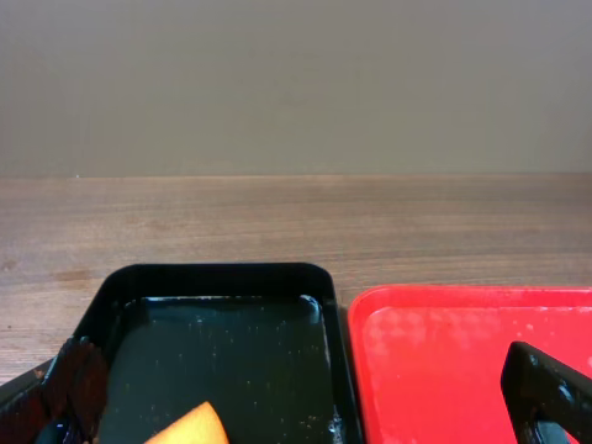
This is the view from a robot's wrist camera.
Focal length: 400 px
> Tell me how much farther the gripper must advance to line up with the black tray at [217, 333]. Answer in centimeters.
18.3 cm.
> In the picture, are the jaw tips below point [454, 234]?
Yes.
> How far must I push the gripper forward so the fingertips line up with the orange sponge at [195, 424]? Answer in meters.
0.078 m.
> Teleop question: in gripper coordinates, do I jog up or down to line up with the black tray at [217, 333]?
Down.
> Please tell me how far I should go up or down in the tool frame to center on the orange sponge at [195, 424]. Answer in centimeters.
12.6 cm down.
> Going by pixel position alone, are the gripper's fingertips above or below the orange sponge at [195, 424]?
Above.
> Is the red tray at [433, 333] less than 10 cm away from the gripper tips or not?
No.
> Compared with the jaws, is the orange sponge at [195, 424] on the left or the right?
Left.
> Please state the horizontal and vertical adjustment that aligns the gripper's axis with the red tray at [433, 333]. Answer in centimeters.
10.8 cm right and 15.9 cm down.
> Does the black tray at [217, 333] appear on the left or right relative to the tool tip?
Left.
